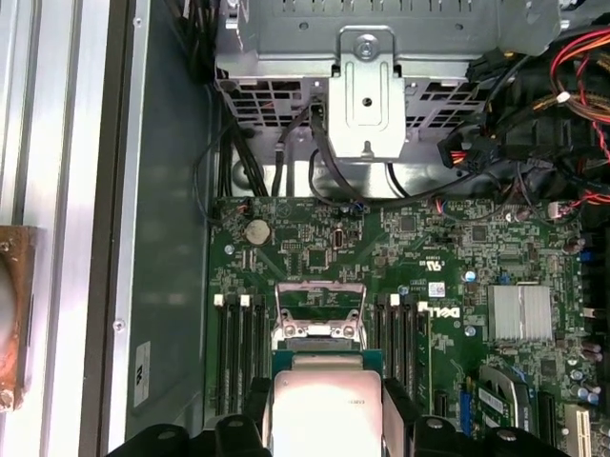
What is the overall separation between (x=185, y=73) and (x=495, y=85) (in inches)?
7.86

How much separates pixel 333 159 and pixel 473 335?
0.599ft

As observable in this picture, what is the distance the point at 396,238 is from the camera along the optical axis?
0.309 m

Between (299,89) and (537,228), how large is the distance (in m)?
0.221

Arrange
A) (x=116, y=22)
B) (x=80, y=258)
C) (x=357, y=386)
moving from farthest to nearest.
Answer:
1. (x=80, y=258)
2. (x=116, y=22)
3. (x=357, y=386)

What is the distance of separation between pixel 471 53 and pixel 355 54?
0.240ft

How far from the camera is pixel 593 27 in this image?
0.716 feet

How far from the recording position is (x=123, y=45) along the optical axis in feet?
0.560

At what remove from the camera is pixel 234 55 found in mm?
243

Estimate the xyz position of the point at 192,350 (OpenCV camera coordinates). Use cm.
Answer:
(-8.3, 8.7, 27.5)

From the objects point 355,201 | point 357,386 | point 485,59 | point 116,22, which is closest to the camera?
point 357,386

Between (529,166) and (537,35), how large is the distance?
0.408ft

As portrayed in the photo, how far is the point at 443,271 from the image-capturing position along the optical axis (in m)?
0.305

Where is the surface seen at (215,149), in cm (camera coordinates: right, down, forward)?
(-7.9, -7.3, 33.3)

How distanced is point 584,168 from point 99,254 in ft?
1.024

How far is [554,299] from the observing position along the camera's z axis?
299mm

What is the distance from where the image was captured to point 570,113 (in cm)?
23.6

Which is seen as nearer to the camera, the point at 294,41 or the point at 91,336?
the point at 91,336

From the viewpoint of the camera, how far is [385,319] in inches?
11.78

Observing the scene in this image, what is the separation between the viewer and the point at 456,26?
9.39 inches

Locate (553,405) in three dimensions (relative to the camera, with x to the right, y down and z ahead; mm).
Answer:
(190, 132, 285)

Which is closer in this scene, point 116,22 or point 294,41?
point 116,22

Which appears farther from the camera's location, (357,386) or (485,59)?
(485,59)
